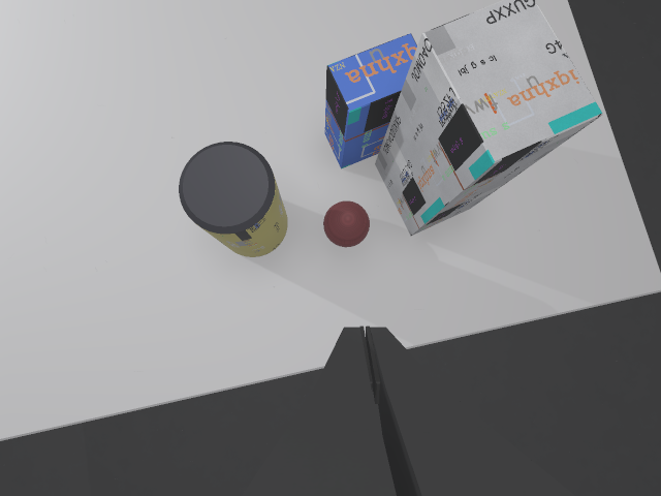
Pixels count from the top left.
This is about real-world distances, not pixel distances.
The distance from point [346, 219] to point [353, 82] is 11.3 centimeters.
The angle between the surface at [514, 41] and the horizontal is 0 degrees.
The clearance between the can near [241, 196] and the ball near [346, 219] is 3.4 centimeters.
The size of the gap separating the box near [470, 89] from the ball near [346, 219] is 3.4 centimeters.
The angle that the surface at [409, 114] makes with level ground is 90 degrees.
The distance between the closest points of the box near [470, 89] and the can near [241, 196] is 10.1 centimeters.
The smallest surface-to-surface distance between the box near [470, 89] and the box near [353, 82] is 0.8 centimeters.
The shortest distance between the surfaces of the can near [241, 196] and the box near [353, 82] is 6.9 centimeters.
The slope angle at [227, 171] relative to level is 0 degrees.
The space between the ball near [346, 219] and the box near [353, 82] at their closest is 4.0 centimeters.
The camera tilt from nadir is 9 degrees.
